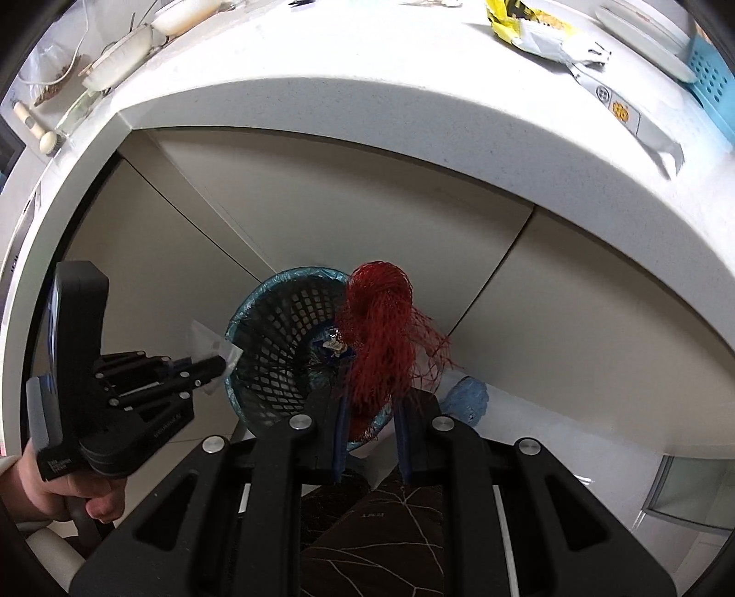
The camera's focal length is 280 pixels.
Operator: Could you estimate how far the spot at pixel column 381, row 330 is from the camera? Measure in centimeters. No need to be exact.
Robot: 10 cm
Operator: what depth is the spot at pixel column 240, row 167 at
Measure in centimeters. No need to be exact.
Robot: 23 cm
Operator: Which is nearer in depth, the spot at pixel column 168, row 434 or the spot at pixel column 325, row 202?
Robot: the spot at pixel column 168, row 434
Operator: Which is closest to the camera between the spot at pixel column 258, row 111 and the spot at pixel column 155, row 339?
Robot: the spot at pixel column 258, row 111
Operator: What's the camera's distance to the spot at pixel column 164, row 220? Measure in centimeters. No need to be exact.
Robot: 33 cm
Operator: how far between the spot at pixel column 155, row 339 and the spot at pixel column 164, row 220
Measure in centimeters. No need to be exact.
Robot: 21 cm
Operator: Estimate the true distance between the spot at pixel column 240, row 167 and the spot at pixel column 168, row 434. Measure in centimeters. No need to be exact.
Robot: 24 cm
